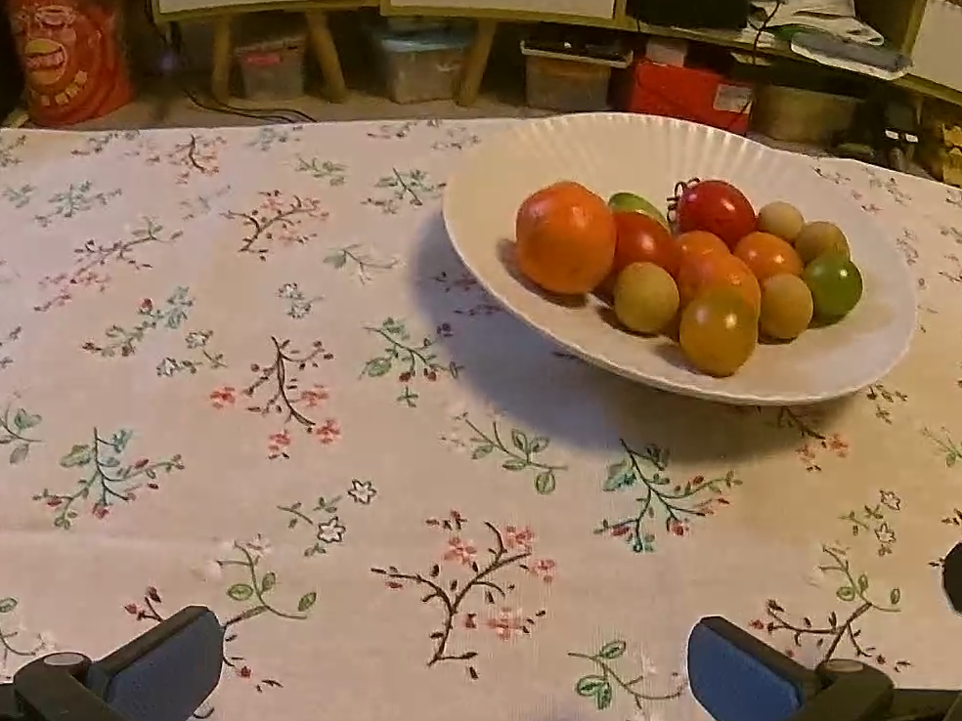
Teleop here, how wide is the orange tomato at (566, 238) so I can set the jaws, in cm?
3.8 centimeters

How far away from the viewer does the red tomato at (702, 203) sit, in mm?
307 millimeters

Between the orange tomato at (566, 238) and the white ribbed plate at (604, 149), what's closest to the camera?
the orange tomato

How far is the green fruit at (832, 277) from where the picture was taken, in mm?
266 millimeters

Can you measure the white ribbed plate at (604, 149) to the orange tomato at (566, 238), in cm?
12.4 centimeters

